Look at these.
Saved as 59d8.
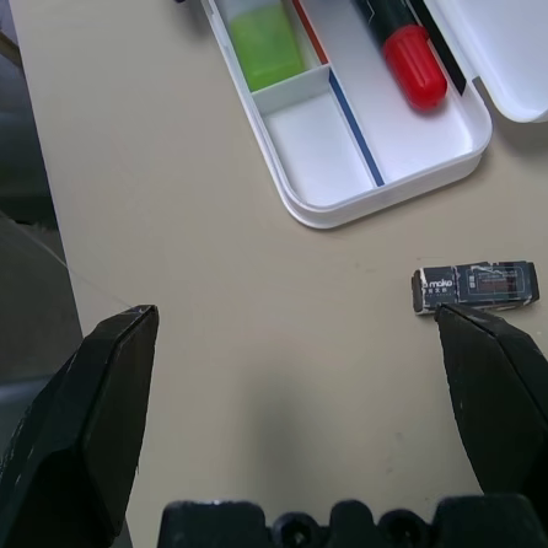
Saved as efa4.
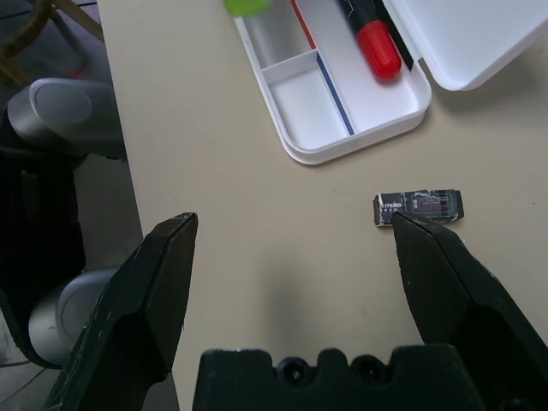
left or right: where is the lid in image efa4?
right
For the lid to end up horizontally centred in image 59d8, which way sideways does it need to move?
left
